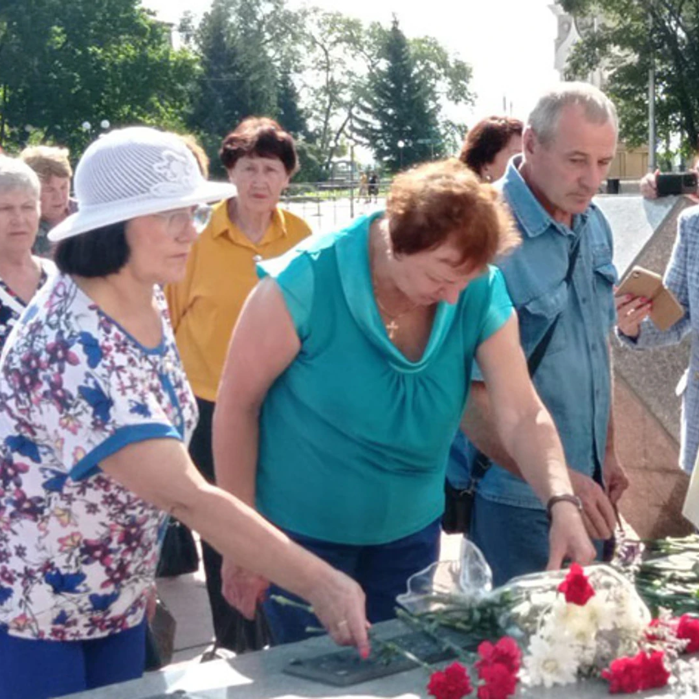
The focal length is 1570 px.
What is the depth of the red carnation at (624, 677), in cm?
212.7
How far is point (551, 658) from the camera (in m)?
2.17
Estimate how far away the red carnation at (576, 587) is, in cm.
216.0
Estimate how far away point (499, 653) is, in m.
2.09
